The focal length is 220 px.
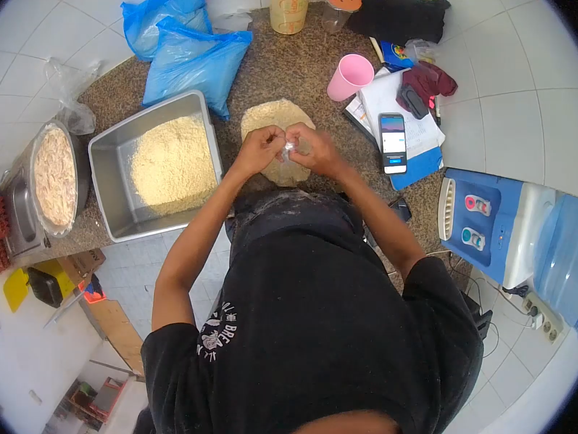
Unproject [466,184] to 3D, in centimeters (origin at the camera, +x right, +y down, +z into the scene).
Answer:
(53.2, -9.1, 50.5)

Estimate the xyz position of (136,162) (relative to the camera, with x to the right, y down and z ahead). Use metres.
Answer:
(-0.457, -0.163, 0.542)

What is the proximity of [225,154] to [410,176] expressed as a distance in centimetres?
54.6

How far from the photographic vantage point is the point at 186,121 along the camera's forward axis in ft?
1.717

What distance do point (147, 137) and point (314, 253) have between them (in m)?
0.567

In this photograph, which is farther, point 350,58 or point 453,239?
point 453,239

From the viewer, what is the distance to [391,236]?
41.0cm

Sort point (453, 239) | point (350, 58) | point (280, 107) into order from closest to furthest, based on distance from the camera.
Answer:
point (350, 58)
point (280, 107)
point (453, 239)

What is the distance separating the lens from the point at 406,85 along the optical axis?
1.552 ft

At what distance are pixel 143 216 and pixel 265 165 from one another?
444 mm

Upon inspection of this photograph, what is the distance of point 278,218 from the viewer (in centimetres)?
43.6

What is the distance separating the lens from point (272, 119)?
500 mm

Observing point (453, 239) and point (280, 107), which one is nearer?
point (280, 107)

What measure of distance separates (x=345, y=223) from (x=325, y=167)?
0.120 meters

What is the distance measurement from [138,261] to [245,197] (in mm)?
1533

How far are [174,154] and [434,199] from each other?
2.659 ft

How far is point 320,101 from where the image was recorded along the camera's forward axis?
543mm

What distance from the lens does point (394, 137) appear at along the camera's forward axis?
55.0cm

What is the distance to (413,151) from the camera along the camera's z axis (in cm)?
56.5

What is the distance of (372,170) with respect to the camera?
603 mm

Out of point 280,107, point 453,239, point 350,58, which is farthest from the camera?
point 453,239

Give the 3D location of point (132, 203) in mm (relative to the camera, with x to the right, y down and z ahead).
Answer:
(-491, -40, 578)

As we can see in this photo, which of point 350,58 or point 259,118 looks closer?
point 350,58
